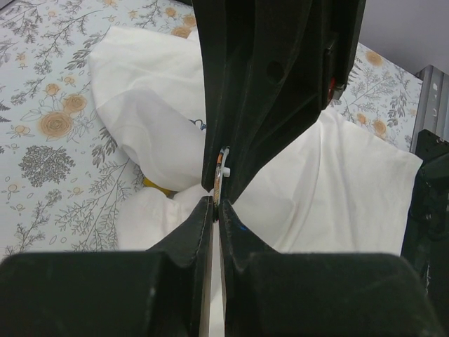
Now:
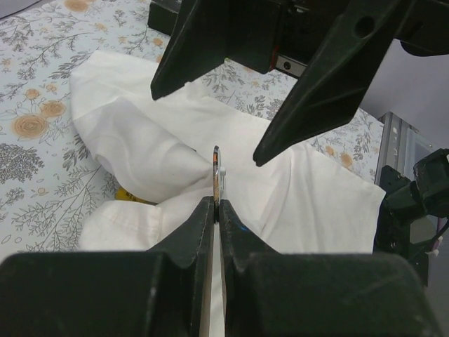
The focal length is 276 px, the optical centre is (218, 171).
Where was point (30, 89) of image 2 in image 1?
[49, 84]
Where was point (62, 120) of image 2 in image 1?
[85, 114]
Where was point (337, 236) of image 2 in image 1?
[369, 212]
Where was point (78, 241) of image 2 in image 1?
[117, 237]
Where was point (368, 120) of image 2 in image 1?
[405, 78]
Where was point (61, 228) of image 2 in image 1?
[100, 225]
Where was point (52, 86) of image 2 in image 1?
[70, 77]
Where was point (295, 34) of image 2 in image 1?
moved
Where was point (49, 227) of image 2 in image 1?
[89, 226]
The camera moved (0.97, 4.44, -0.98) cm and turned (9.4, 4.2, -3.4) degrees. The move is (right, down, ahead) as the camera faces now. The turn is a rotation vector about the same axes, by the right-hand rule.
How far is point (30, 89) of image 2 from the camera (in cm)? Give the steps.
In image 1: (49, 84)
Lens distortion: small
With the camera's turn undone = (49, 84) rotated by (-9.4, -4.2, 3.4) degrees = (32, 118)
Parallax in y = 118 - 89 = 29 px
Pixels from centre = 118 - 171 = -53 px
Depth = (focal length * move down - pixels from centre * move ahead) / parallax = (276 * 4.44 - (-53) * (-0.98)) / 29 = (1225.44 - 51.94) / 29 = 1173.5 / 29 = 40.5 cm
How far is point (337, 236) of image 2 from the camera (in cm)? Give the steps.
In image 1: (369, 212)
Lens distortion: small
With the camera's turn undone = (369, 212) rotated by (-9.4, -4.2, 3.4) degrees = (345, 266)
Parallax in y = 266 - 236 = 30 px
Pixels from centre = 266 - 171 = 95 px
Depth = (focal length * move down - pixels from centre * move ahead) / parallax = (276 * 4.44 - 95 * (-0.98)) / 30 = (1225.44 - (-93.1)) / 30 = 1318.54 / 30 = 44.0 cm
